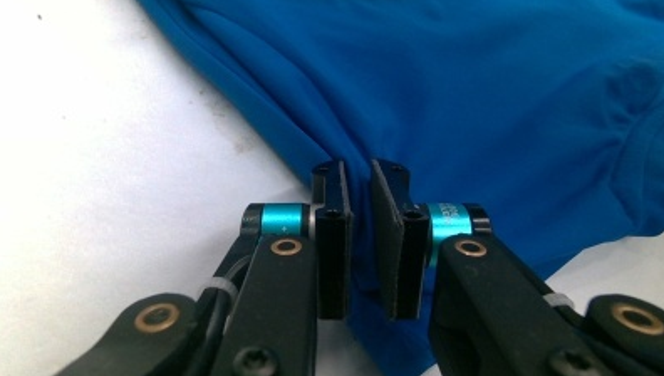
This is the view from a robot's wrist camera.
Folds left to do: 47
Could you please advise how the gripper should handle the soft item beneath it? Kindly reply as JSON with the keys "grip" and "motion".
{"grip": "pinch a fold gently between the jaws", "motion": "lift slowly to avoid snagging or slipping"}

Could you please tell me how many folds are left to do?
47 folds

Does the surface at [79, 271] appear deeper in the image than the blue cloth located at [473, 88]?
no

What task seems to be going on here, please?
Grasping or arranging fabric

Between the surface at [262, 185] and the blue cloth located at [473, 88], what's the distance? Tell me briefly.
Approximately 10.4 cm.

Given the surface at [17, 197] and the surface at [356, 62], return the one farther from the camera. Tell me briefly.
It would be the surface at [356, 62].

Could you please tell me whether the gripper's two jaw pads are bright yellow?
No, they are black.

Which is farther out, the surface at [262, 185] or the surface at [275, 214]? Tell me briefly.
The surface at [262, 185] is the farther one.

